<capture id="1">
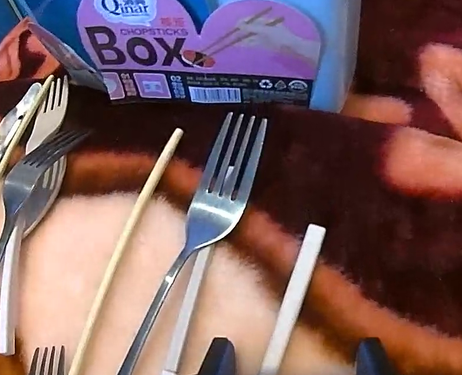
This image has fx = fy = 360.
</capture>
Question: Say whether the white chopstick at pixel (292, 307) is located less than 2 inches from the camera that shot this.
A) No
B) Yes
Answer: A)

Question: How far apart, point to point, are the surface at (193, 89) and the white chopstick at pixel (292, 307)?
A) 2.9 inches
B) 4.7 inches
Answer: B)

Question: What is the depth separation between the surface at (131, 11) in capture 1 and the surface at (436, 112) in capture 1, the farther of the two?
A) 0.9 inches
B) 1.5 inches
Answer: B)

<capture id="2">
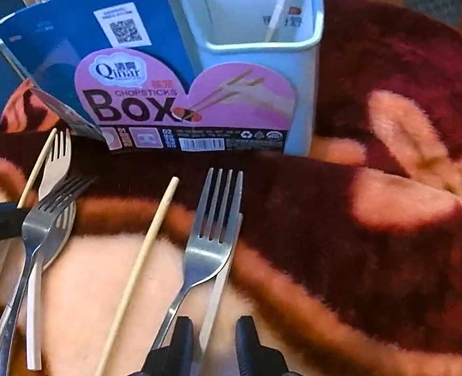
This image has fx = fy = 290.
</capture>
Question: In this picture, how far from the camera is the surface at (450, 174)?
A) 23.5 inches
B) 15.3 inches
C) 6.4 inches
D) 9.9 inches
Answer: C)

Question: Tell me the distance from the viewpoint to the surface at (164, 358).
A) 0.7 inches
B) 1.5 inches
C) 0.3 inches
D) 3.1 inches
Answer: D)

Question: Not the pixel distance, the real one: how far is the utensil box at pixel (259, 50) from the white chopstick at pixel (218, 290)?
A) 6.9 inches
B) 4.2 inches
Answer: B)

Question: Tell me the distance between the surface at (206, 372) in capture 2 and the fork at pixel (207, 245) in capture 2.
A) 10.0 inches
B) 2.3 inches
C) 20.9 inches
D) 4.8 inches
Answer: B)

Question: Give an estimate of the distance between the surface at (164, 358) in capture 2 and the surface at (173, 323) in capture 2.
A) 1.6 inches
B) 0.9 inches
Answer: A)

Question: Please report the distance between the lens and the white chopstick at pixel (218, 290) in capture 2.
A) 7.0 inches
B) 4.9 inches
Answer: B)

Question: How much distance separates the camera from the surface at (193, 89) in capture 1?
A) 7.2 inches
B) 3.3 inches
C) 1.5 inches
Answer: A)

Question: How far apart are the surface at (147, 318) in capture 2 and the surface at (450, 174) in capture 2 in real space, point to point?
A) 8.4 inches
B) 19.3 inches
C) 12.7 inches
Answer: A)

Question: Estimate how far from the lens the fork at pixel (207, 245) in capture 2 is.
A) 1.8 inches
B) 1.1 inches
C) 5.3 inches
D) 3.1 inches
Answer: C)

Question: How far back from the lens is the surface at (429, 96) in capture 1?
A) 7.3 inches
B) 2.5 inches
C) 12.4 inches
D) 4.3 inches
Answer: A)

